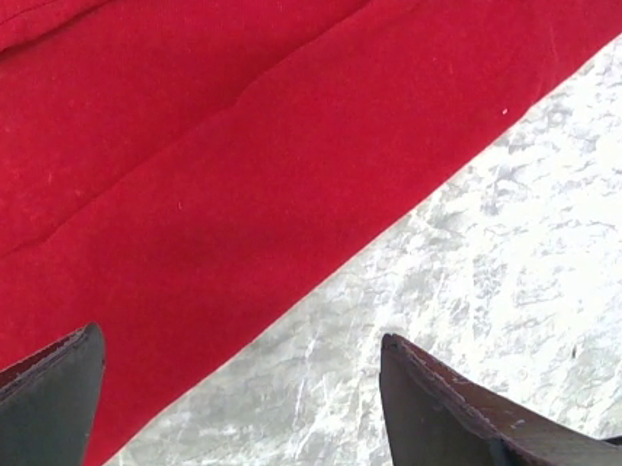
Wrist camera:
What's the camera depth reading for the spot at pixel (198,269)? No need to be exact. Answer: Around 11in.
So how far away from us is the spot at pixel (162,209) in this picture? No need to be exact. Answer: Around 11in.
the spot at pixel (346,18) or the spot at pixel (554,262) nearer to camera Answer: The spot at pixel (346,18).
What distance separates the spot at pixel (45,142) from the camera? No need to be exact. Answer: Around 10in.
